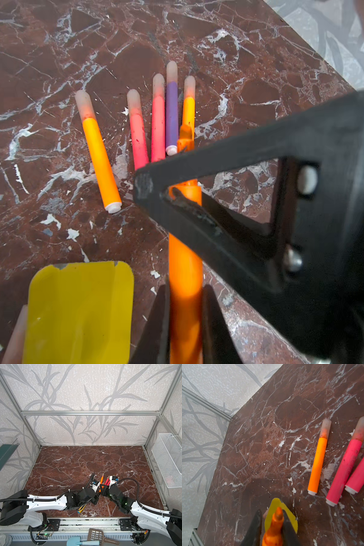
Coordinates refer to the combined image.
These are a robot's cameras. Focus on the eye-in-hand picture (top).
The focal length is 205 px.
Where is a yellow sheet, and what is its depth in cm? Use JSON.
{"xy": [80, 315], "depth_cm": 15.4}
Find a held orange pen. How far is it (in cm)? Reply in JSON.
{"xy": [185, 268], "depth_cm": 8.1}
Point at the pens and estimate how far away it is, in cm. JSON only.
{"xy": [99, 158], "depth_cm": 20.4}
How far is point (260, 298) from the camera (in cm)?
6.4
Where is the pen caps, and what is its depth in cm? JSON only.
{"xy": [84, 104], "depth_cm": 22.3}
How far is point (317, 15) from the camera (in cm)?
44.6
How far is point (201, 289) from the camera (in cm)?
8.3
